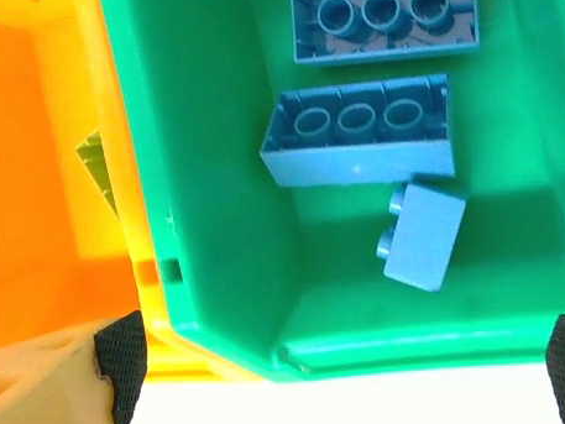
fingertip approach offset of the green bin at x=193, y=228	4.4 centimetres.
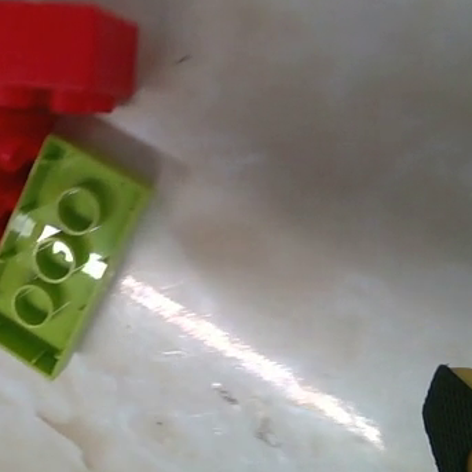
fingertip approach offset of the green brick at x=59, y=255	6.1 centimetres.
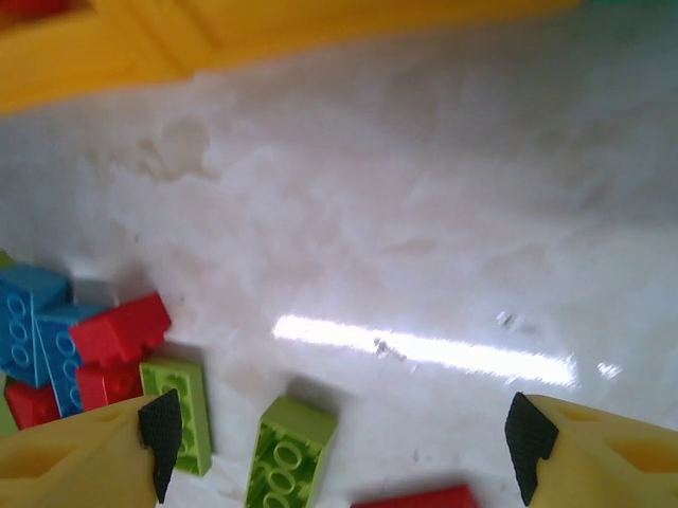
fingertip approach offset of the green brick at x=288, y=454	6.4 centimetres.
